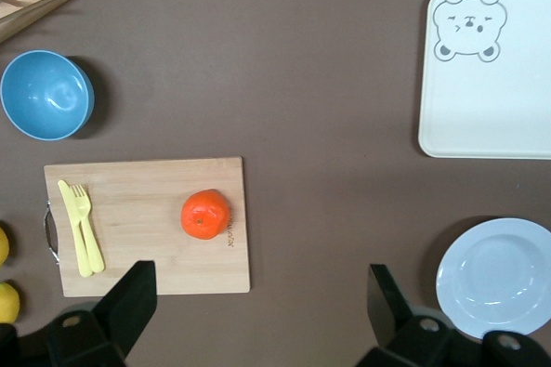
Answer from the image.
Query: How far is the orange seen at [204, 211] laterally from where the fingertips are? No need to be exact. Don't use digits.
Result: Left: eleven centimetres.
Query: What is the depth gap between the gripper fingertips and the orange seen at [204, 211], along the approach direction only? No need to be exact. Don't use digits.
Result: Thirty-seven centimetres.
